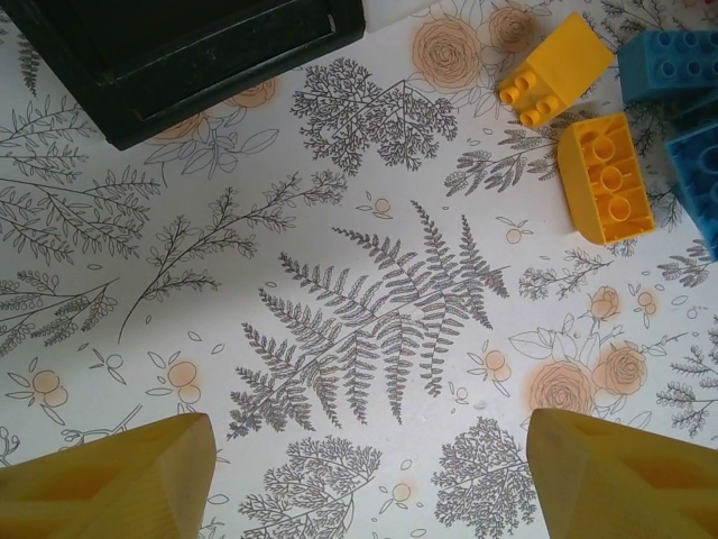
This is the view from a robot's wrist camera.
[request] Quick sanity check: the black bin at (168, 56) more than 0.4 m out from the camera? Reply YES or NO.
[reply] NO
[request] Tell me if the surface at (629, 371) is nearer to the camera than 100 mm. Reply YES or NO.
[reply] NO
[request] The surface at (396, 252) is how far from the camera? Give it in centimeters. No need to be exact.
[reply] About 22 cm from the camera.
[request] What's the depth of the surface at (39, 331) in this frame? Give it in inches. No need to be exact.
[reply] Estimated at 8 in.
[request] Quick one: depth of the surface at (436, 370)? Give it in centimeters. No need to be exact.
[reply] About 22 cm.
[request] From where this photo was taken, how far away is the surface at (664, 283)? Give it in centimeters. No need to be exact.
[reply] I'd estimate 25 cm.
